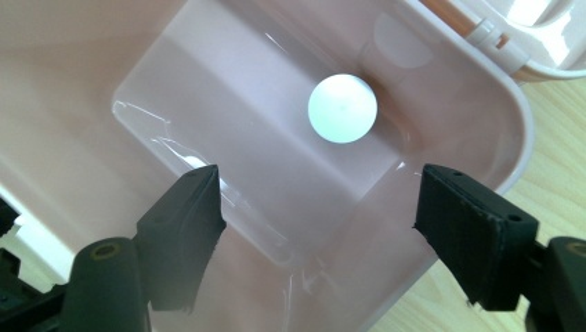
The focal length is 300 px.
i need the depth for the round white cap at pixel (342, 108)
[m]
0.176 m
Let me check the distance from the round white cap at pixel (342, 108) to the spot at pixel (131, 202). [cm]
13.5 cm
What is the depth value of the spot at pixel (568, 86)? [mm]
218 mm
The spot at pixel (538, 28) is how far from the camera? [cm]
12.1 cm
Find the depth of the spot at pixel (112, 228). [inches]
5.8 in
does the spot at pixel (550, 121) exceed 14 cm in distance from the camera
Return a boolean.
true
